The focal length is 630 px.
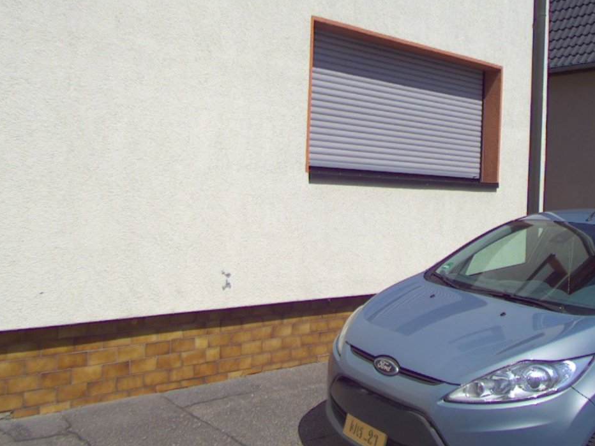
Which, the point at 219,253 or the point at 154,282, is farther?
the point at 219,253

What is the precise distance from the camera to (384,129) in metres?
6.00

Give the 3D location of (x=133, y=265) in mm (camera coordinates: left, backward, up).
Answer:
(1124, -4334, -278)

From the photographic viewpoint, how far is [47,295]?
3.99 metres

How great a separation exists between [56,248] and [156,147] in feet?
3.07

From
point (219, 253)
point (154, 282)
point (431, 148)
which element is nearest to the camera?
point (154, 282)

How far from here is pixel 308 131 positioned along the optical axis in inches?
204

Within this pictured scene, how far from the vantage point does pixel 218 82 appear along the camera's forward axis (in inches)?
184

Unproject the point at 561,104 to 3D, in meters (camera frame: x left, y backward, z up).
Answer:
(-5.22, -12.48, 2.27)

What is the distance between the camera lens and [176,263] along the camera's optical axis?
14.9 ft

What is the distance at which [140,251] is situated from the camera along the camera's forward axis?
436 cm

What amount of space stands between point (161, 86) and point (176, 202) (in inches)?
31.0

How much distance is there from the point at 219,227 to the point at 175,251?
1.28ft

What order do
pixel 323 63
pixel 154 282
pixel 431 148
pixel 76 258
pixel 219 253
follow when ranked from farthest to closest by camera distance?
pixel 431 148
pixel 323 63
pixel 219 253
pixel 154 282
pixel 76 258

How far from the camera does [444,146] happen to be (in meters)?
6.54

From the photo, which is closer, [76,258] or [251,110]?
[76,258]

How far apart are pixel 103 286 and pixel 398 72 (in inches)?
135

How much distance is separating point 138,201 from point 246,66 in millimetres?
1309

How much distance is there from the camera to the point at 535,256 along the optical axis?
16.1 feet

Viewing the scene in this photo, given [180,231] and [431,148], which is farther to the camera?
[431,148]

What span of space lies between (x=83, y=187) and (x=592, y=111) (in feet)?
35.3

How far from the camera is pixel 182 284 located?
4.56 meters

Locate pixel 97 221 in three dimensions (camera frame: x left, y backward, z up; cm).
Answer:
(131, -414, 1)
